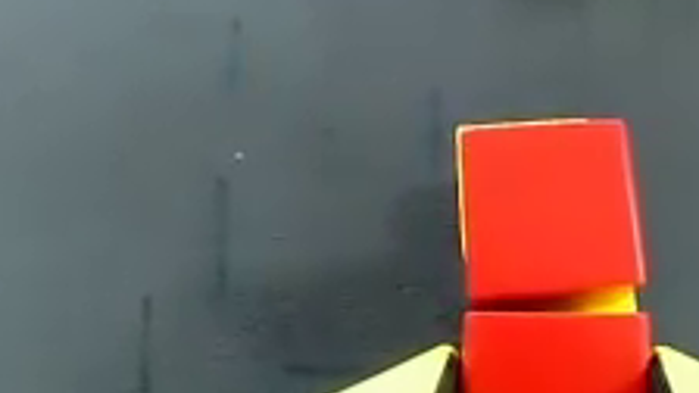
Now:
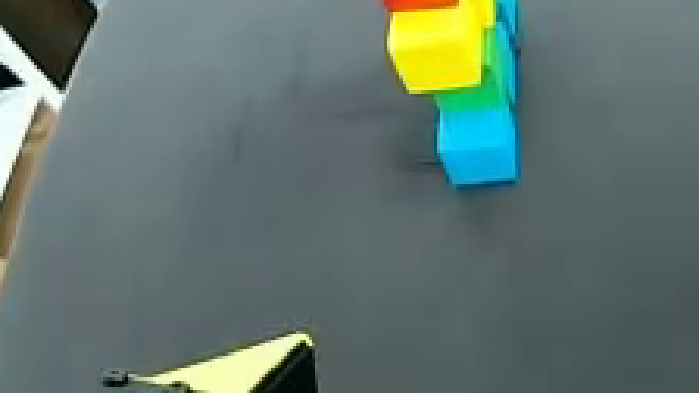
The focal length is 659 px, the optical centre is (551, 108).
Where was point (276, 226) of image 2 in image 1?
out of view
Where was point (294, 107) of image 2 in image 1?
[222, 330]
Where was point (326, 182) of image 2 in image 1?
out of view
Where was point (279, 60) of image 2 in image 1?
[181, 228]
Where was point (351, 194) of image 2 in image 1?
out of view
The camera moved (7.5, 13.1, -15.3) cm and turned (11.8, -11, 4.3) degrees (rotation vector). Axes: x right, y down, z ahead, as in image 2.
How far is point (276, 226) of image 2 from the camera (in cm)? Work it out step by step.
Match in image 1: out of view, so can't triangulate
Depth by eye ~ 31.2 cm
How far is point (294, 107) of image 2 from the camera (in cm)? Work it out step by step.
Match in image 1: (222, 330)
Lens distortion: too large to triangulate
Depth by eye ~ 35.7 cm
